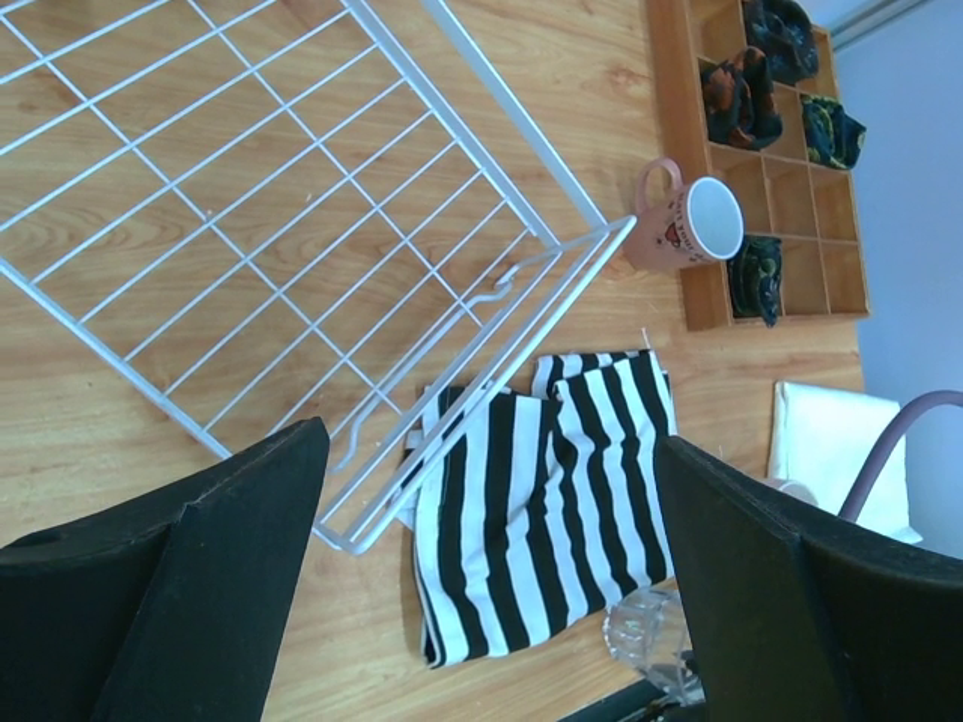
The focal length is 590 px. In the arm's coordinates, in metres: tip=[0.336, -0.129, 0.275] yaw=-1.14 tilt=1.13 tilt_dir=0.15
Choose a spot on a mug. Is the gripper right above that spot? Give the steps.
Mug: at (694, 229)
Going straight down, the gripper lands at: (282, 456)
Offset right in the picture ≈ 0.300 m
Offset up in the picture ≈ 0.196 m
Picture right, in the arm's axes = (cos(yaw), sin(yaw)) = (cos(-1.14), sin(-1.14)) = (0.418, -0.909)
Picture up, in the arm's axes = (-sin(yaw), cos(yaw)) = (0.909, 0.418)
Move = offset right × picture right + offset up × picture up = 0.300 × (0.418, -0.909) + 0.196 × (0.909, 0.418) = (0.304, -0.191) m
Target = tip + move = (0.336, -0.129) + (0.304, -0.191) = (0.640, -0.320) m
Distance to move = √(0.304² + (-0.191)²) = 0.359 m
Lined up (within 0.02 m)? 0.359 ≥ 0.02, so no
